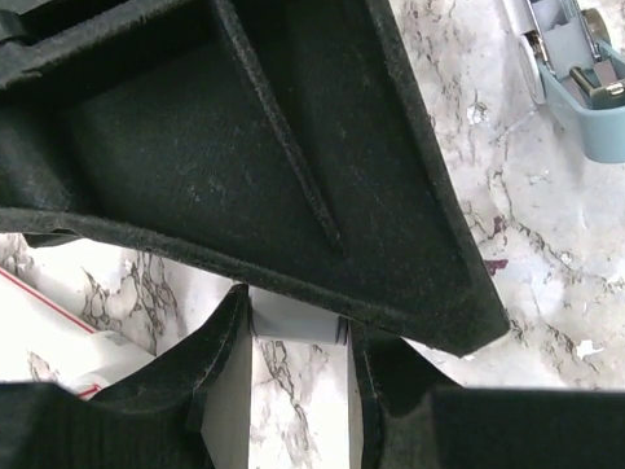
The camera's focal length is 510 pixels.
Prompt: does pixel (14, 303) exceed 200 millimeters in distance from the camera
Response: yes

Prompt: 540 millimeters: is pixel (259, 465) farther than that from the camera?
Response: no

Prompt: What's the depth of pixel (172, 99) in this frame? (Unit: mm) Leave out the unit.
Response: 88

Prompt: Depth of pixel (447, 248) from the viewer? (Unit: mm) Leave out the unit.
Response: 94

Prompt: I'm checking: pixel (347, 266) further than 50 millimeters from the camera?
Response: yes

